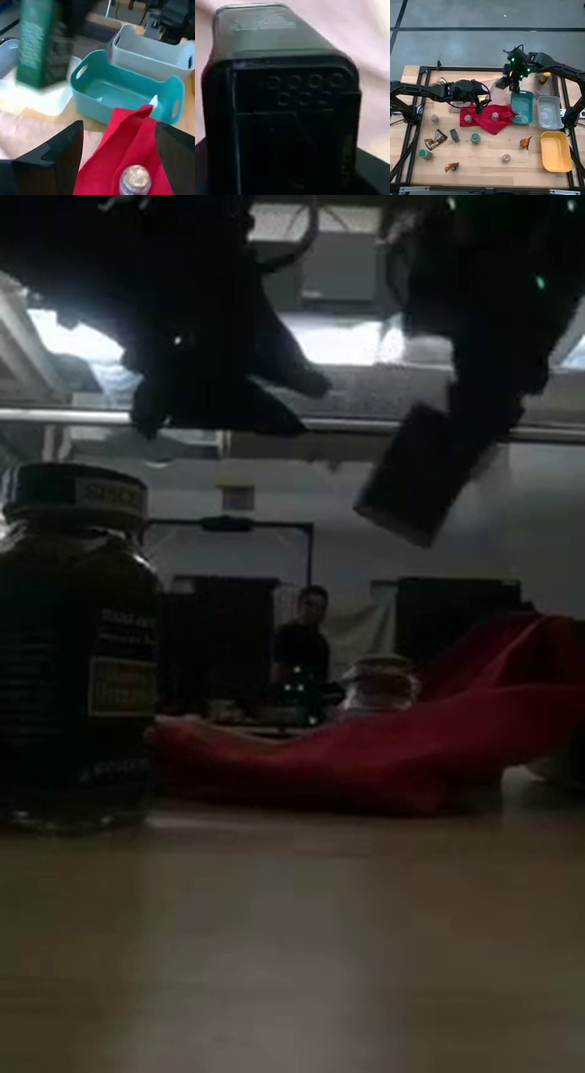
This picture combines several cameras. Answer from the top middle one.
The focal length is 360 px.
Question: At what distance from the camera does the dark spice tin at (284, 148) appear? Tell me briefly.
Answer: It's roughly 2.9 inches from the lens.

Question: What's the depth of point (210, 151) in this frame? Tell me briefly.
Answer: About 2.9 inches from the camera.

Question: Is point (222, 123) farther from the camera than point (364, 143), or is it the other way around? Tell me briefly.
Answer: The farther one is point (364, 143).

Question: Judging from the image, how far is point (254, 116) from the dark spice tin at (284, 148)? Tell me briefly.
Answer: About 0.4 inches.

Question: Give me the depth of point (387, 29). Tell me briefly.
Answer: Point (387, 29) sits about 13.4 inches away.

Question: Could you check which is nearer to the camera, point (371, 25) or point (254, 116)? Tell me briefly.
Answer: Point (254, 116), I think.

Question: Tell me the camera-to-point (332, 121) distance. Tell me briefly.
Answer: 2.9 inches from the camera.

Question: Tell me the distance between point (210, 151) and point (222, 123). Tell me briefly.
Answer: 0.3 inches or so.

